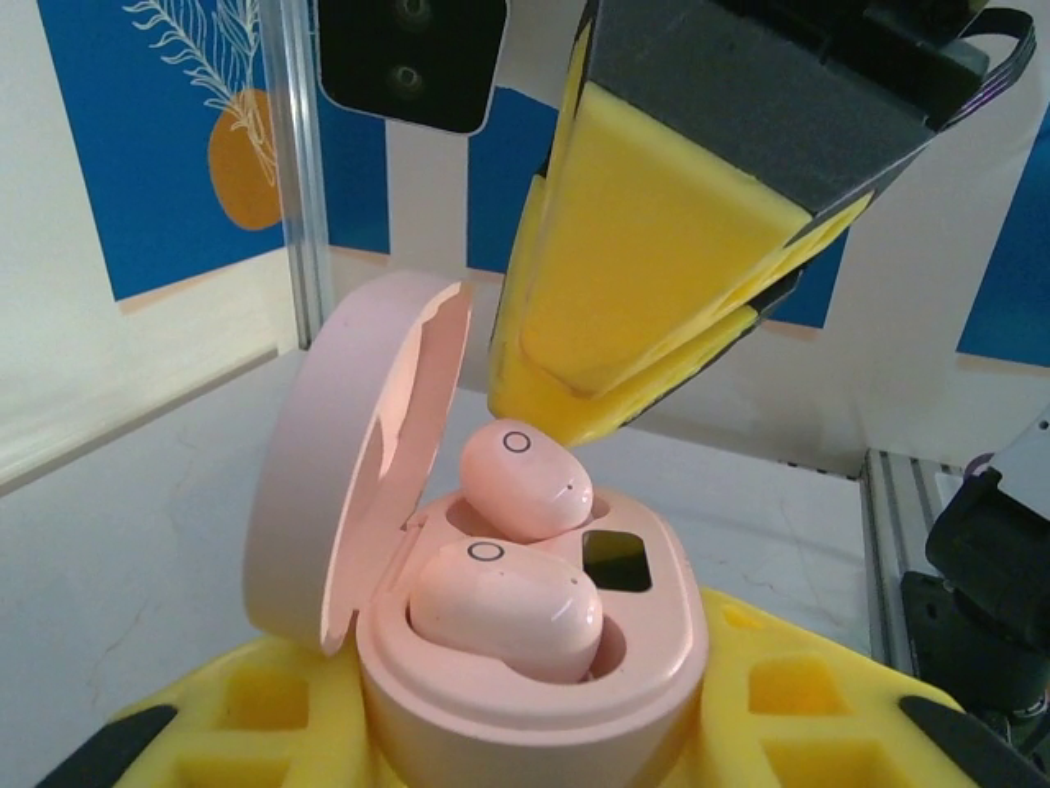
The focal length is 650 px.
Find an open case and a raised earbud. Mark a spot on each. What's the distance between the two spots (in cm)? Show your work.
Open case: pixel (525, 710), depth ≈ 5.7 cm
Raised earbud: pixel (525, 475), depth ≈ 8.9 cm
Gap in the image plane ≈ 1.7 cm
Depth gap = 8.9 - 5.7 = 3.2 cm
Distance = √(gap in the image plane² + depth gap²) = √(1.7² + 3.2²) = 3.6 cm
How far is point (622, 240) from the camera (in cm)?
8.6
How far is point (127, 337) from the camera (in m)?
0.666
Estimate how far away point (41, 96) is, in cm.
54.6
